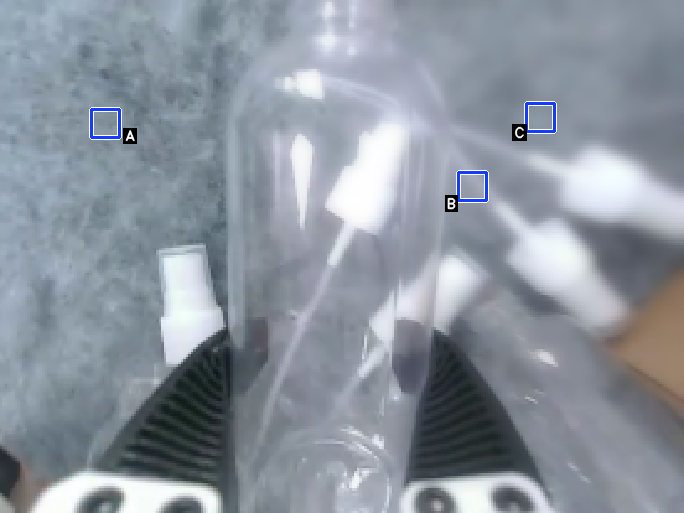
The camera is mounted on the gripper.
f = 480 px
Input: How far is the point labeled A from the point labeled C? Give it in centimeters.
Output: 17.1
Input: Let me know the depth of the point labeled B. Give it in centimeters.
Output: 18.8
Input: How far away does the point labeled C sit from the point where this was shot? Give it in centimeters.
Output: 18.3
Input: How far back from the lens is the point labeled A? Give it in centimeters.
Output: 19.9
